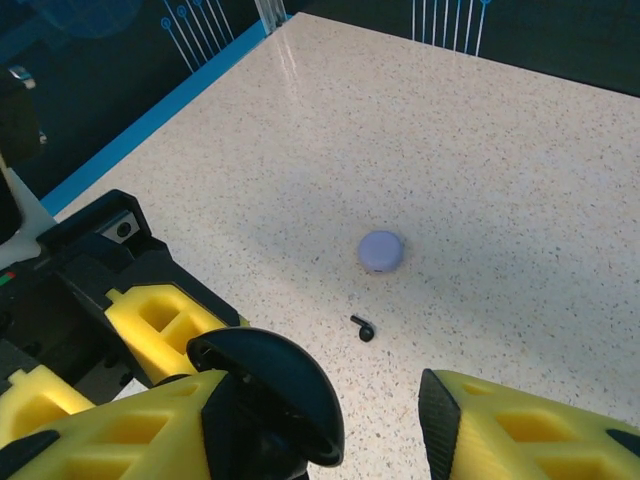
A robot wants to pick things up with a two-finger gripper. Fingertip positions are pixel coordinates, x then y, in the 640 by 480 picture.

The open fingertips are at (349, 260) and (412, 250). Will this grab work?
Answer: Yes

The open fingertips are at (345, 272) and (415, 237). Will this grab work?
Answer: Yes

